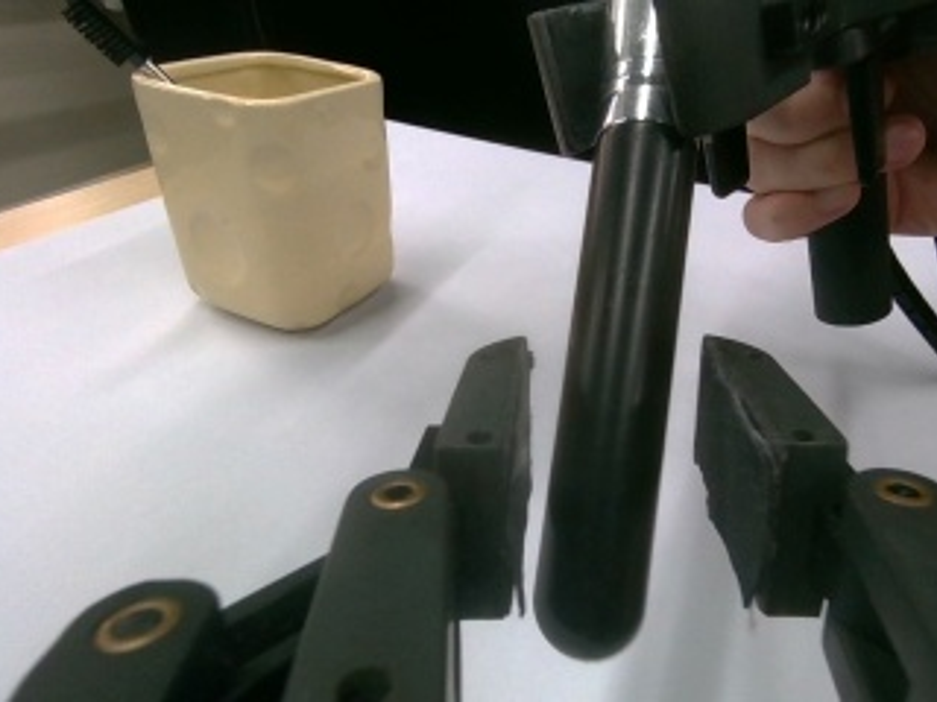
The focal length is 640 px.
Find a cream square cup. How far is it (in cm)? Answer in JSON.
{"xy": [267, 121], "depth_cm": 24.1}
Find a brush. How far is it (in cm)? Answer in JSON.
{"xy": [115, 42], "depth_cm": 25.0}
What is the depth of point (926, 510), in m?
0.066
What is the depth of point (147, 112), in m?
0.255
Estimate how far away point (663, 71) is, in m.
0.098
